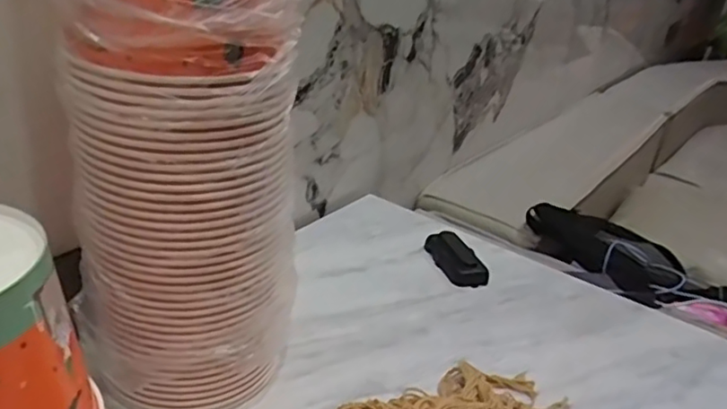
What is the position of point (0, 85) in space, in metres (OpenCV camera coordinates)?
(-0.281, -0.092, 0.459)

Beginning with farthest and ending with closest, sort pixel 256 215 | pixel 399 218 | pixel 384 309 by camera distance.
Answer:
1. pixel 399 218
2. pixel 384 309
3. pixel 256 215

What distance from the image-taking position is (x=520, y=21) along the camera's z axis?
50.77 inches

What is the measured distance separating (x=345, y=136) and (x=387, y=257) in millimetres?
196

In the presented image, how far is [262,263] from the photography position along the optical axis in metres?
0.48

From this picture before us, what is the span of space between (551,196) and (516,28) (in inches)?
24.43

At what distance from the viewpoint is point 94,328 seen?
0.50 m

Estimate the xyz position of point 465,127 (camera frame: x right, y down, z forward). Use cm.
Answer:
(20.7, -15.6, 120.9)

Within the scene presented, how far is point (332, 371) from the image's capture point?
583mm

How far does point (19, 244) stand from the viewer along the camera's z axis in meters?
0.34

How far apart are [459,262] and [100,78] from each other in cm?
50.4

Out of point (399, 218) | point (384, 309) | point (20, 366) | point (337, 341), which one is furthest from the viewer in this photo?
point (399, 218)

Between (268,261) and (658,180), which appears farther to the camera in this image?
(658,180)

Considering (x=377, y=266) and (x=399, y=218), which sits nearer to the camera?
(x=377, y=266)

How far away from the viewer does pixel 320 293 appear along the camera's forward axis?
0.69 metres

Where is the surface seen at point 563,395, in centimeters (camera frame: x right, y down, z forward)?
(19.6, 18.9, 58.4)

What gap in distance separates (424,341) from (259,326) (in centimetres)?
21.2

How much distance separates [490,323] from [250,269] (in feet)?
1.10

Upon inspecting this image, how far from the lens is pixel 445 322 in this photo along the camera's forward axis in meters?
0.68

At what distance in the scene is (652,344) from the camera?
0.68 meters

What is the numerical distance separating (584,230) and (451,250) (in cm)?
34.0

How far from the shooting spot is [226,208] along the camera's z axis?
0.44 metres

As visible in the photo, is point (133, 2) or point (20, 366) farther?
point (133, 2)
